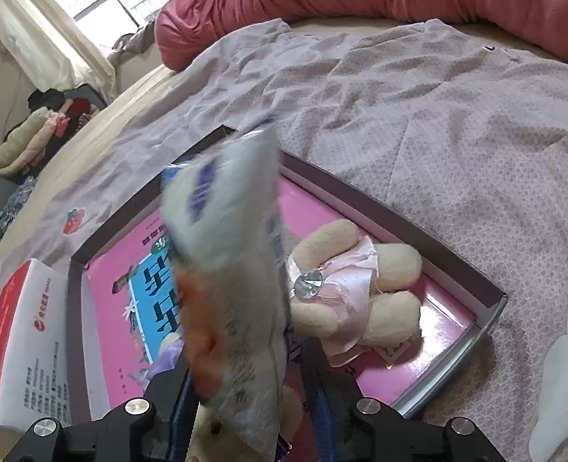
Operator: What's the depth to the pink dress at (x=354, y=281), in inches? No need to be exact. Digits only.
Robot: 5
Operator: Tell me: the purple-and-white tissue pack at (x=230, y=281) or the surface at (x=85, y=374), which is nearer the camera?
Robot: purple-and-white tissue pack at (x=230, y=281)
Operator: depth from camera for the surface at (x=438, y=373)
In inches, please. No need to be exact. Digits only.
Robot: 4
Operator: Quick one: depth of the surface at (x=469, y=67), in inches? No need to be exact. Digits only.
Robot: 10
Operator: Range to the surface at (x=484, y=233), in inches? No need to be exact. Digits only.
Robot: 6
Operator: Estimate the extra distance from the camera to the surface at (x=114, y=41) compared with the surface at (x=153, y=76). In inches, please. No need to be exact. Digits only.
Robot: 48
